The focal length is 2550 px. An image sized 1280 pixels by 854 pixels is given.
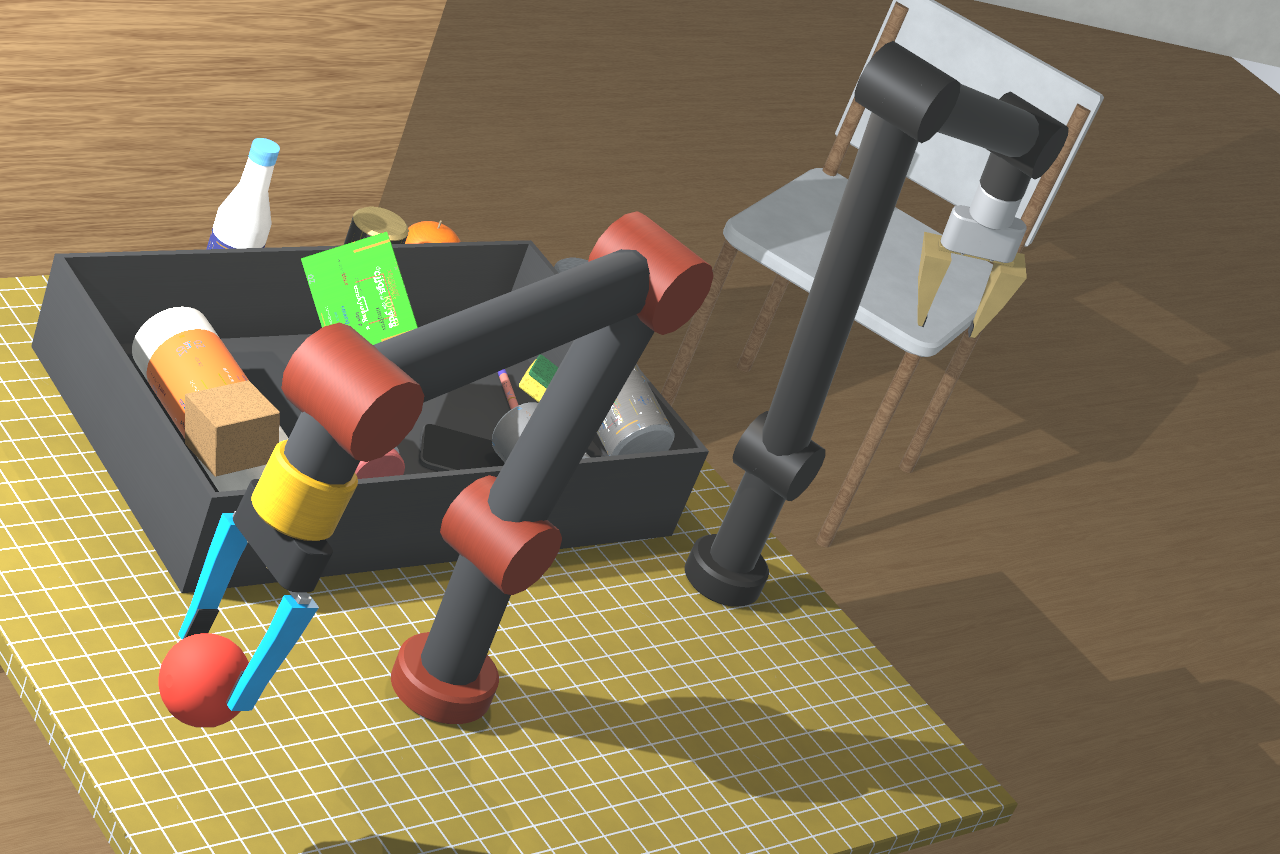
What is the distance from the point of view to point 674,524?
2.817m

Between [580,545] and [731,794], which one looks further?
[580,545]

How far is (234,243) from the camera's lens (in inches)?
109.42

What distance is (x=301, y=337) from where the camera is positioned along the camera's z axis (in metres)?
2.892

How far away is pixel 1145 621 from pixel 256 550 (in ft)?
9.803

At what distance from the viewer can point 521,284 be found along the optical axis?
9.894 ft

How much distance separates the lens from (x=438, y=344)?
206.3 centimetres

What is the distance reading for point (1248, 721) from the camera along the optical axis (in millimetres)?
4622

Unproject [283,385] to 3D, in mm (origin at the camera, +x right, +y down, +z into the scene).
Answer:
(-283, -33, 2026)

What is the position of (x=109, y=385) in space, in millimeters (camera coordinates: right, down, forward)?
(-532, -42, 2564)

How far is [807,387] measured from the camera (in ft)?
8.512

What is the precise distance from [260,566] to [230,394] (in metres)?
0.172

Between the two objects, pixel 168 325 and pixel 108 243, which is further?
pixel 108 243

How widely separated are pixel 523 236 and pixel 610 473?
2504 mm

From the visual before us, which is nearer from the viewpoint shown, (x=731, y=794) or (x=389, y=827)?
(x=389, y=827)

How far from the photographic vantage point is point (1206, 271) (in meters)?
6.145

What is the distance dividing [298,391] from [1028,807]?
244.9 cm
